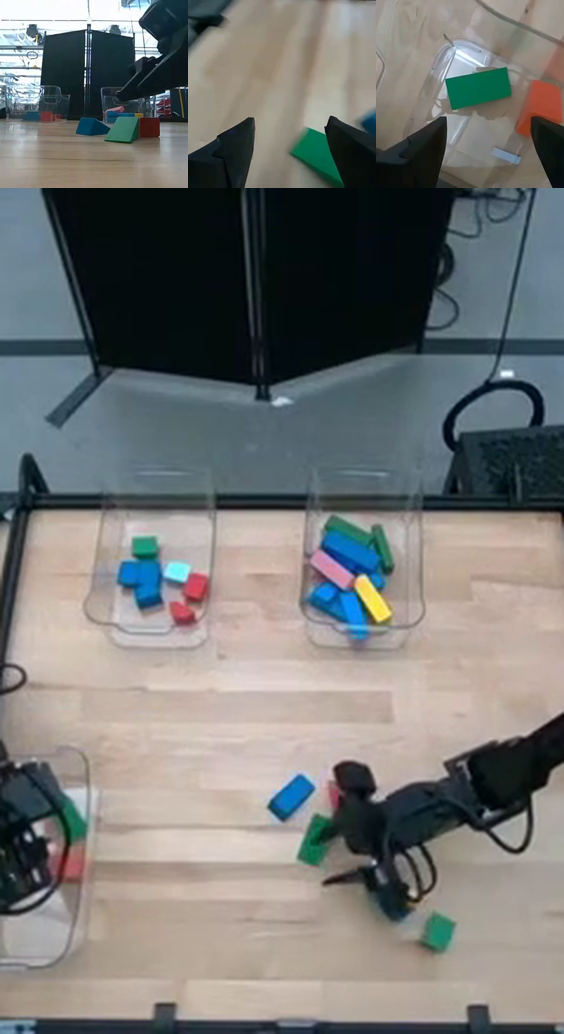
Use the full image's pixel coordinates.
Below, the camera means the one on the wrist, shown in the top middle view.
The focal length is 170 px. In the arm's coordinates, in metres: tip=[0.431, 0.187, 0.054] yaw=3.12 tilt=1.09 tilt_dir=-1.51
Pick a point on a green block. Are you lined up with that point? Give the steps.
Green block: pixel (313, 153)
Where the gripper would land if lowered straight down: (296, 153)
Error right in the picture ~ 0.014 m
Error up in the picture ~ -0.003 m
Picture right, in the arm's axes = (cos(yaw), sin(yaw)) = (cos(3.12), sin(3.12)) = (-1.000, 0.022)
Picture up, in the arm's axes = (-sin(yaw), cos(yaw)) = (-0.022, -1.000)
Move = error right * picture right + error up * picture up = 0.014 * (-1.000, 0.022) + (-0.003) * (-0.022, -1.000) = (-0.014, 0.003) m
Goal = tip + move = (0.431, 0.187) + (-0.014, 0.003) = (0.417, 0.190) m
Length of the move = sqrt((-0.014)**2 + 0.003**2) = 0.014 m
Lined up (within 0.02 m)? 0.014 < 0.02, so yes
